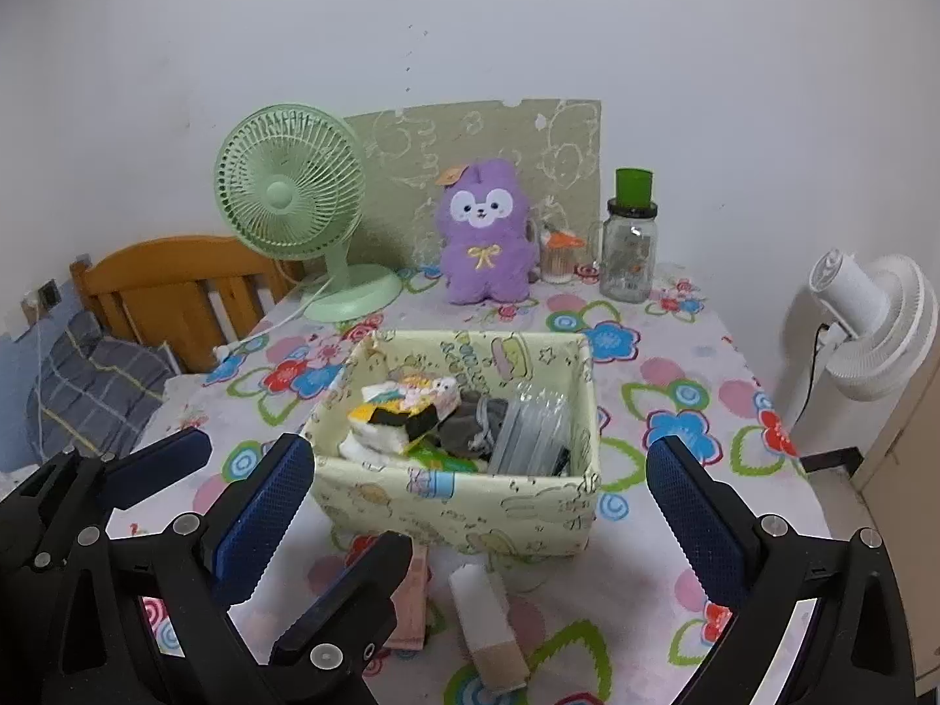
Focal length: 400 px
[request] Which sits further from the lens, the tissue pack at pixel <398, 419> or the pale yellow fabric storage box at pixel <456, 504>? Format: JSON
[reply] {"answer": "tissue pack"}
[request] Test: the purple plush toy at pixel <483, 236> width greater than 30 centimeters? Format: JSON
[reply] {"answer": false}
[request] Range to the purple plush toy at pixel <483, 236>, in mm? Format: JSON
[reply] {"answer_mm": 555}
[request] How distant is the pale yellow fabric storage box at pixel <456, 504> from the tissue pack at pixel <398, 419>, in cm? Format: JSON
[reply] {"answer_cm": 7.1}
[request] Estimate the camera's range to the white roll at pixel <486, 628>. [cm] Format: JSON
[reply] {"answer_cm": 20.2}
